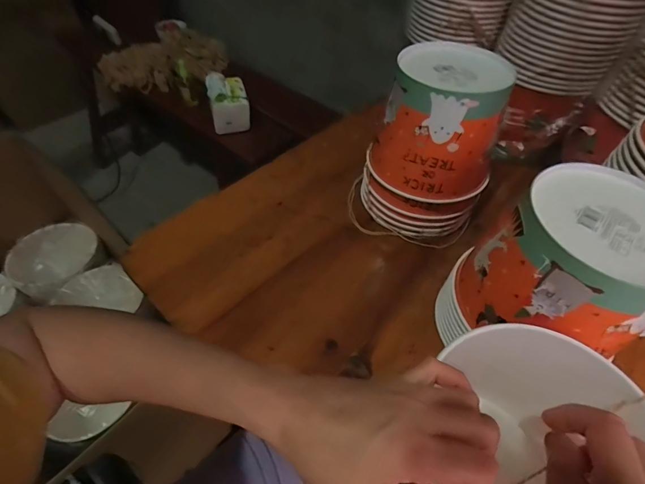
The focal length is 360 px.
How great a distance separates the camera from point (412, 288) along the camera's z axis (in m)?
0.455

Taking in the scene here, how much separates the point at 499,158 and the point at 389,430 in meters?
0.564

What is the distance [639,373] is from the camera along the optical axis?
0.395 meters

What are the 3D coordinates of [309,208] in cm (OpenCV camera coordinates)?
(-2.0, -4.9, 52.8)

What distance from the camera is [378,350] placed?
401 millimetres

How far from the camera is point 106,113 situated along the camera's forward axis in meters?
1.405

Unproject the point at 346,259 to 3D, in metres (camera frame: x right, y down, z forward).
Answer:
(0.032, 0.023, 0.479)

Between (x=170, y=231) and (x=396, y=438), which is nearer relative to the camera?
(x=396, y=438)

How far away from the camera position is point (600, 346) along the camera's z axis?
29.2 centimetres

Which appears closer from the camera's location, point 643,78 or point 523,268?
point 523,268

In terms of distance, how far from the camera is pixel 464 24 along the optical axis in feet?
1.760

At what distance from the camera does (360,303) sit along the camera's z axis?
0.437 meters

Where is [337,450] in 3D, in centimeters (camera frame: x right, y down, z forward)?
(0.8, 10.9, 18.8)

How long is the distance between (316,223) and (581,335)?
328 mm

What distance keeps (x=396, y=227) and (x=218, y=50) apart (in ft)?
3.142

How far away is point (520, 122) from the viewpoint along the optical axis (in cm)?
56.8

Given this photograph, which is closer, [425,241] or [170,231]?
[170,231]

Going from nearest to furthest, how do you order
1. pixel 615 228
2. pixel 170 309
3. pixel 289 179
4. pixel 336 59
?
pixel 615 228
pixel 170 309
pixel 289 179
pixel 336 59

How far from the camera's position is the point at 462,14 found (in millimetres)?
531

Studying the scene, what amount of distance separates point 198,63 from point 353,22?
0.513 meters

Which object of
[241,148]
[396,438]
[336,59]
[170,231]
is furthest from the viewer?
[336,59]

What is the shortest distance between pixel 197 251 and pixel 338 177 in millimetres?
245

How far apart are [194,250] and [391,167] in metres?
0.267
